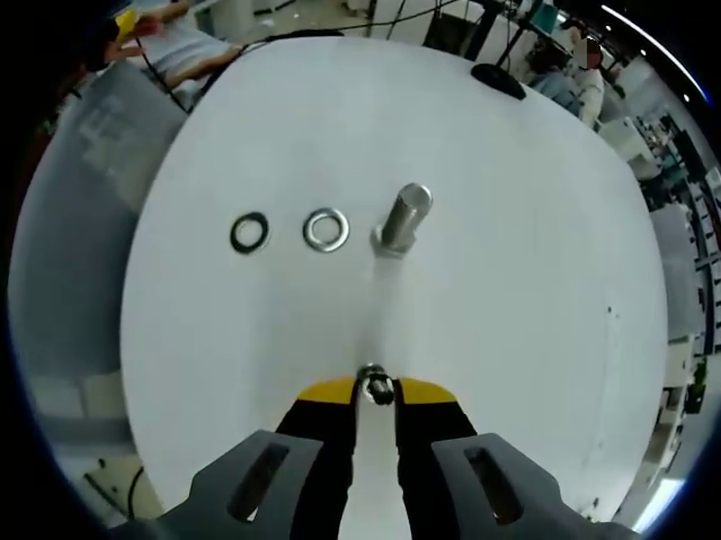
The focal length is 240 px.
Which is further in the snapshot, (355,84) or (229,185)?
(355,84)

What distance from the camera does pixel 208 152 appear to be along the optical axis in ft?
0.600

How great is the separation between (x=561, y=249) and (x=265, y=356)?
30.9cm

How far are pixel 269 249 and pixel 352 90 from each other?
0.695 feet

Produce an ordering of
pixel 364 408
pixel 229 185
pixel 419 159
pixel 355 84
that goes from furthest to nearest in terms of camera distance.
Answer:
pixel 355 84 > pixel 419 159 > pixel 229 185 > pixel 364 408

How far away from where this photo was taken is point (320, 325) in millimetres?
160

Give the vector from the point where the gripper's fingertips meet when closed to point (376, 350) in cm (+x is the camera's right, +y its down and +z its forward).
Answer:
(0.2, -0.9, 3.6)

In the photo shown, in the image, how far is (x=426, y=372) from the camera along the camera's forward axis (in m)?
0.161

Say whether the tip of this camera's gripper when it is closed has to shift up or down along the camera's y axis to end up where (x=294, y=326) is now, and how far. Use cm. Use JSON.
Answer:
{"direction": "up", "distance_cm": 2.6}

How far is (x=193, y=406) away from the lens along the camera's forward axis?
0.434ft

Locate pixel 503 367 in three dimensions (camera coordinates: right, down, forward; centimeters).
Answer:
(11.4, 7.8, 16.8)

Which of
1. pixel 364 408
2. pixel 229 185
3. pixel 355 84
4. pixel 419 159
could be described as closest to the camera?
pixel 364 408

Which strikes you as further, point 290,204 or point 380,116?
point 380,116

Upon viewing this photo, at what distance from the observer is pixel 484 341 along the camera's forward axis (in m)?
0.171

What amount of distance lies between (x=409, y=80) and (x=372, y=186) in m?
0.200

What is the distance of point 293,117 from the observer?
0.659 feet

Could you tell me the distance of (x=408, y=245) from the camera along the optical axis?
0.542ft

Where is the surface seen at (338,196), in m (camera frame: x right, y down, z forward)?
(-0.023, -0.063, 0.184)

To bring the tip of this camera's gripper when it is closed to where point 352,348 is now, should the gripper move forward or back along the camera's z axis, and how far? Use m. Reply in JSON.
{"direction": "forward", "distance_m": 0.034}

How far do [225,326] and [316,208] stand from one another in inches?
4.50

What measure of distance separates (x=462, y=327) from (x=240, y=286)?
0.560 ft

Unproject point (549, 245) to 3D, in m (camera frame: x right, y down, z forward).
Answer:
(0.195, -0.032, 0.202)

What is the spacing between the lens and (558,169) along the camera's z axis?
239mm

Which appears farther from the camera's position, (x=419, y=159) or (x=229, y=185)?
(x=419, y=159)

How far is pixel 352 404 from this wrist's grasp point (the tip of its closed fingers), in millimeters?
43

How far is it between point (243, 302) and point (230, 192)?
9.7 centimetres

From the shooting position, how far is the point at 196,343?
14.5 cm
